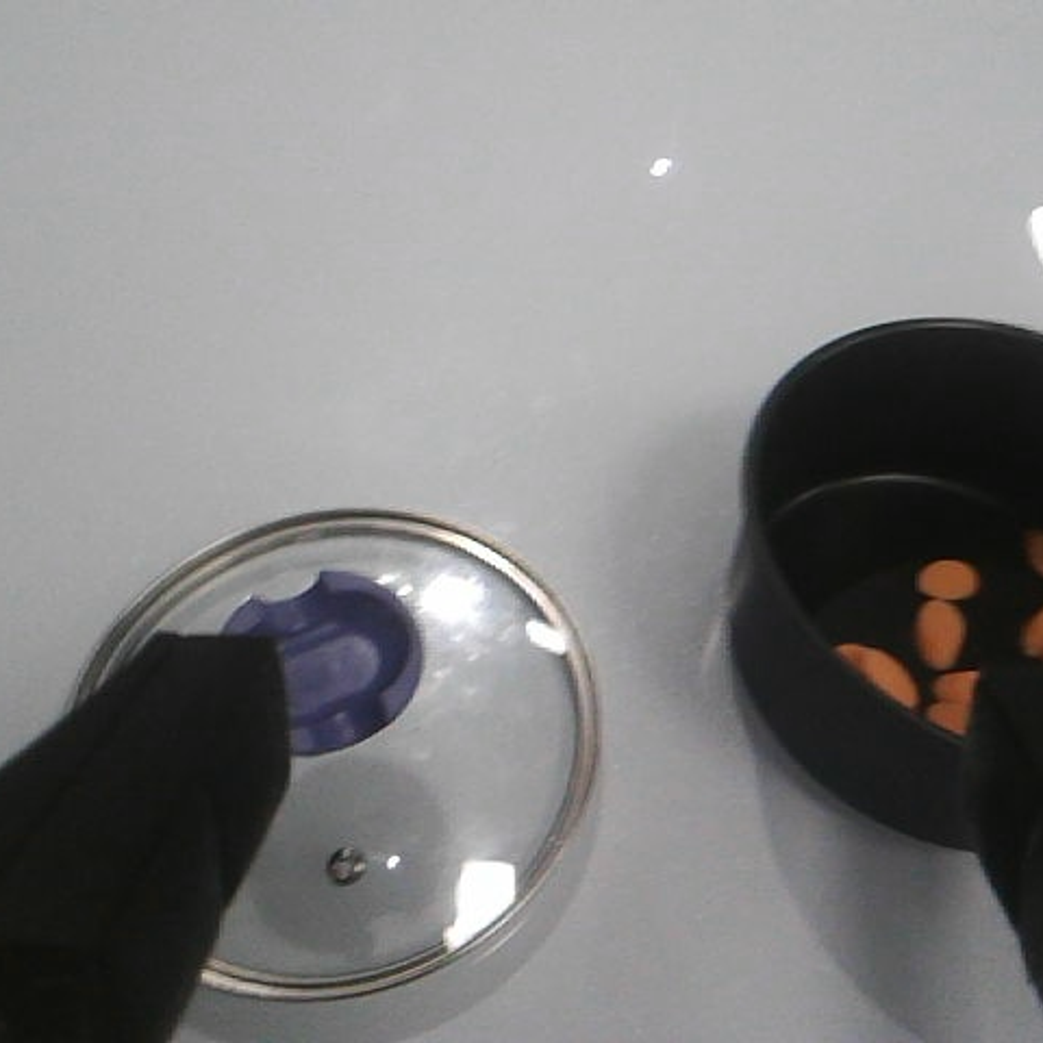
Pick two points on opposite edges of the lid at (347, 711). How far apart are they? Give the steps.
Actual size ≈ 16.8 cm
Endpoints: (264, 527), (458, 957)
Size in the image = √((458 - 264)² + (957 - 527)²) = 472 px
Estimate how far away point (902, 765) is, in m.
0.314
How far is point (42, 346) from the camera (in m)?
0.451
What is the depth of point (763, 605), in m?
0.329
